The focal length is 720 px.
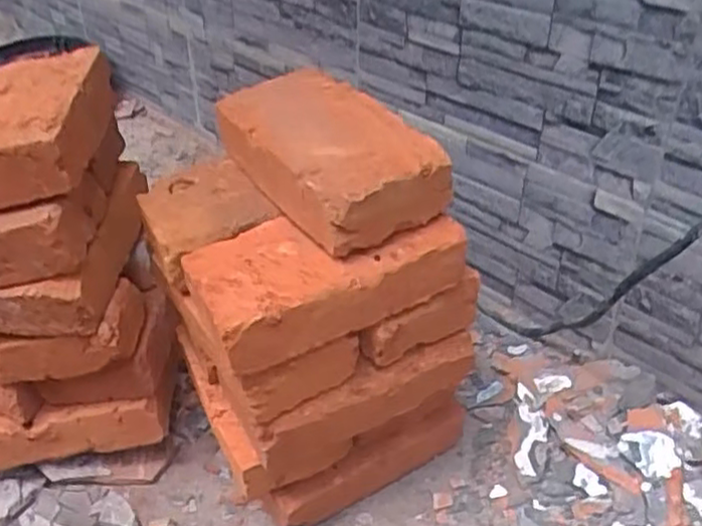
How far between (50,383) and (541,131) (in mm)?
529

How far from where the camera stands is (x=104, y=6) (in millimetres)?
1335

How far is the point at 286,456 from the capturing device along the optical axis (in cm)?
56.0

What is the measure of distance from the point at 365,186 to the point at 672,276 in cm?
36.8

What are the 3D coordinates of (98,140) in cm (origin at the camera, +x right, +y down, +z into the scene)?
(-22.0, -10.7, 62.7)

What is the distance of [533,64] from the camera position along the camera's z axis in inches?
28.14

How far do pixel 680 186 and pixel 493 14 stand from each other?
25.3cm

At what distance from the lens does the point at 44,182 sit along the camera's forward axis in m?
0.52

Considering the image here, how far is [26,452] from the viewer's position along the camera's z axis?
2.149 feet

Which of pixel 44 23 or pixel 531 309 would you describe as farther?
pixel 44 23

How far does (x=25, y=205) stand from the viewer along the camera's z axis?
52.4 cm

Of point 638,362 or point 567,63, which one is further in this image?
point 638,362

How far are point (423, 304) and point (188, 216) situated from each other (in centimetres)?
20.1

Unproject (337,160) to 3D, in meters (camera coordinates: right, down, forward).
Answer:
(-0.010, -0.075, 0.528)

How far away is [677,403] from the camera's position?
731 mm

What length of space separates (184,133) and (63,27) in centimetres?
44.5

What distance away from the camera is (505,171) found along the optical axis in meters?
0.80

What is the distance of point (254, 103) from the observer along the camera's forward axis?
61.8 centimetres

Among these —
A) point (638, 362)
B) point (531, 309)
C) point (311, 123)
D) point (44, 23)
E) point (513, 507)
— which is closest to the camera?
point (311, 123)

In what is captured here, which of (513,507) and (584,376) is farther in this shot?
(584,376)

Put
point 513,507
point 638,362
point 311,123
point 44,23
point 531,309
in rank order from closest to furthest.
point 311,123 → point 513,507 → point 638,362 → point 531,309 → point 44,23

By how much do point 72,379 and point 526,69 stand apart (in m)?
0.52

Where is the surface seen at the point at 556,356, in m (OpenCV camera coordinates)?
(0.232, 0.105, 0.819)
